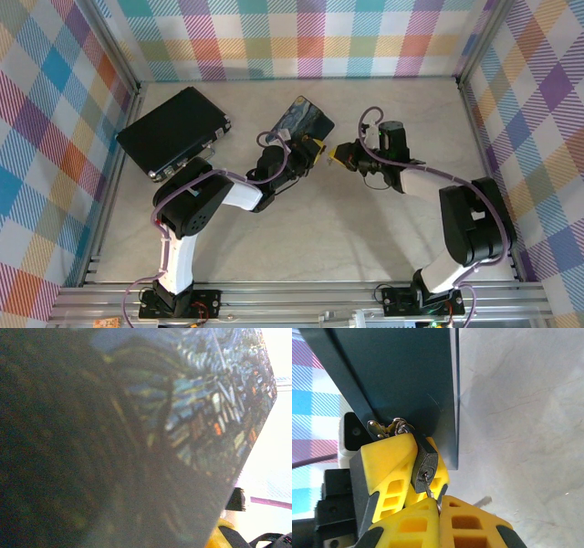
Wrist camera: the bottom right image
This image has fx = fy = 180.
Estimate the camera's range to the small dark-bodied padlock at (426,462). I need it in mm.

The small dark-bodied padlock at (426,462) has a depth from the camera of 106mm.

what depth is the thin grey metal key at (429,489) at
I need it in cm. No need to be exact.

Seen from the camera, the thin grey metal key at (429,489) lies at a depth of 11cm.

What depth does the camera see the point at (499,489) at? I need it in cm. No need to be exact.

The point at (499,489) lies at roughly 20cm from the camera.

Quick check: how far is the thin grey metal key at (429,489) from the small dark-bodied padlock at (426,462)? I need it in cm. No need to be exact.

The vector from the thin grey metal key at (429,489) to the small dark-bodied padlock at (426,462) has a length of 2cm.

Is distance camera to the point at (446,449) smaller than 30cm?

yes

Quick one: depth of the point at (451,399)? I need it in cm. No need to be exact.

Along the camera's viewing axis, the point at (451,399) is 12cm out.

